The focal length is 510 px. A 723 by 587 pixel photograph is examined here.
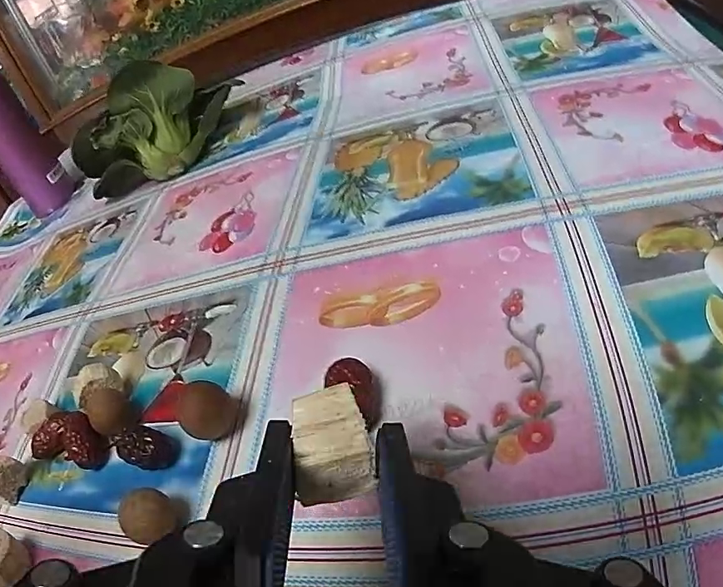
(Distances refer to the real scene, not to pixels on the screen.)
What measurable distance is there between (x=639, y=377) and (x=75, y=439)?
0.746 ft

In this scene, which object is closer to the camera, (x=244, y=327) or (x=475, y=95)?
(x=244, y=327)

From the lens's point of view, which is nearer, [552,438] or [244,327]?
[552,438]

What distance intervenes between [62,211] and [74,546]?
41.6 centimetres

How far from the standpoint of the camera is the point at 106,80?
122.4 centimetres

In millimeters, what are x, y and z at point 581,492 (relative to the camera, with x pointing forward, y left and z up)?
(133, -65, -58)

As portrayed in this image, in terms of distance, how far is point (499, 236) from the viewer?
0.224 m

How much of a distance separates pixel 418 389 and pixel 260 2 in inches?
49.13

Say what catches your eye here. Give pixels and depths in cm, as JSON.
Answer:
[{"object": "leafy green vegetable", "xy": [151, 129], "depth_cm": 38.1}, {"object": "purple bottle", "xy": [5, 129], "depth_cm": 43.5}]

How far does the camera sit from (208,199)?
1.161 feet

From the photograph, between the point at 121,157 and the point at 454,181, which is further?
the point at 121,157

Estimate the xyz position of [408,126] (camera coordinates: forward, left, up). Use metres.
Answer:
(0.334, -0.033, 0.113)

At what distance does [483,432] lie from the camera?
160mm

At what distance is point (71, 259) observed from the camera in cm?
37.7

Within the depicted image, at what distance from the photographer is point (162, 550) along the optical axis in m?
0.070

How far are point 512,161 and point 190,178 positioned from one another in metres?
0.261

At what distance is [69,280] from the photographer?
0.347 m

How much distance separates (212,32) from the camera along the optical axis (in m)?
1.119
